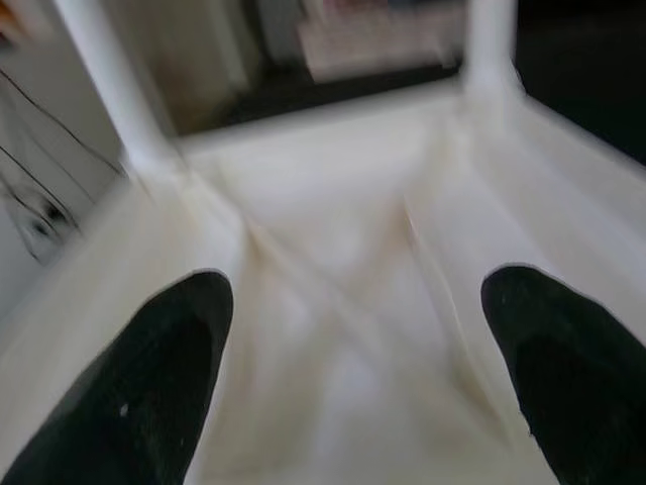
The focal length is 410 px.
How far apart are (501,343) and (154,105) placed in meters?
0.366

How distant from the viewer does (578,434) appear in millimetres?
69

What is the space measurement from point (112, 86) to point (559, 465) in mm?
395

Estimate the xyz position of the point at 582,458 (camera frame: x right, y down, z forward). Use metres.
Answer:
(0.042, 0.036, 0.068)

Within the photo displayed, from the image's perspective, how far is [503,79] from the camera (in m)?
0.293

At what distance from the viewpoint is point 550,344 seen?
0.075m

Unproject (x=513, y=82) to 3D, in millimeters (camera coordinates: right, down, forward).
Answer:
(136, -112, 294)

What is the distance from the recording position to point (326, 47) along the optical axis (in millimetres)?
1006

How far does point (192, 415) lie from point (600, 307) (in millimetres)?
76

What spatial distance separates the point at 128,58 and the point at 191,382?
1.176ft

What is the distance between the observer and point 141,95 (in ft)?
1.185

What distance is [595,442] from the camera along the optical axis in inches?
2.57

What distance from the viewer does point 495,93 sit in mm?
298

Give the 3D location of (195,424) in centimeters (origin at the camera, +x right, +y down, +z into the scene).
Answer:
(-2.3, 3.4, 7.5)

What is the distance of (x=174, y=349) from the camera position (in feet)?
0.235

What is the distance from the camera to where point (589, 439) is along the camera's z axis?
0.066m
